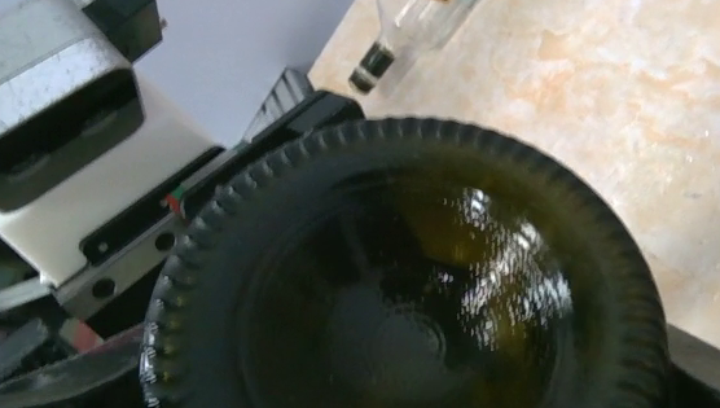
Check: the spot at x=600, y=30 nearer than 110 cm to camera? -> yes
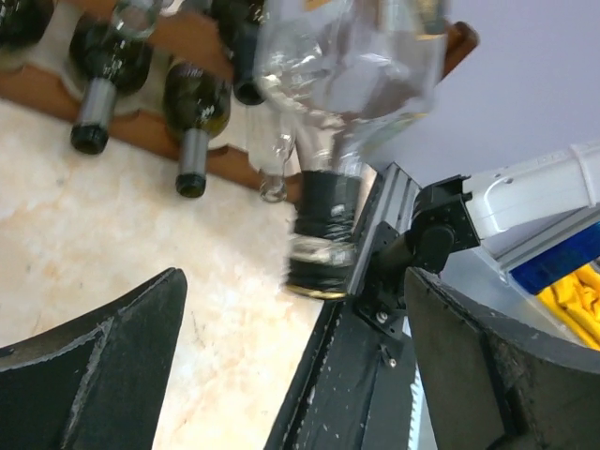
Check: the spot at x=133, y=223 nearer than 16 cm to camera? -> no
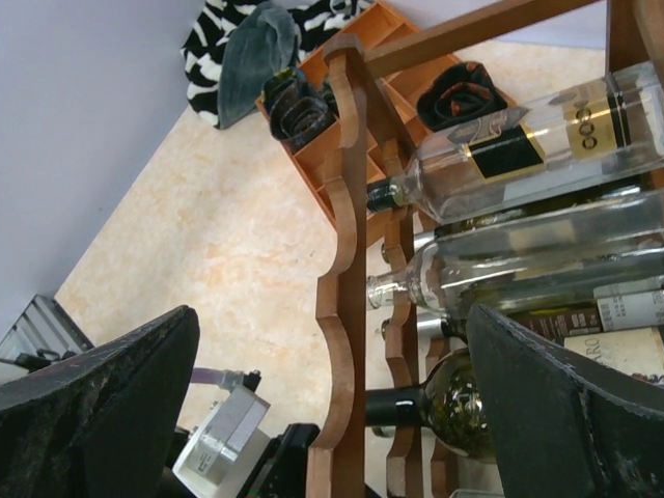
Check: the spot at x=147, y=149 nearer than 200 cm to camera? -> yes
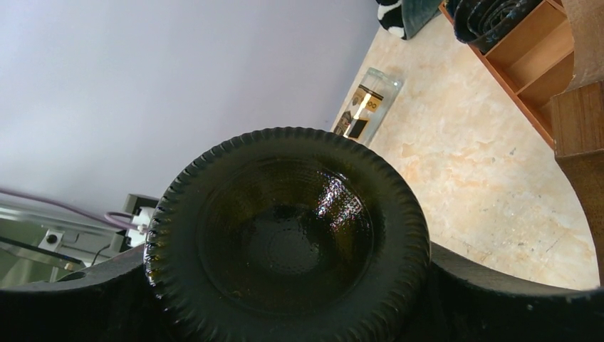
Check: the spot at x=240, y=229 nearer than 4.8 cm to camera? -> no
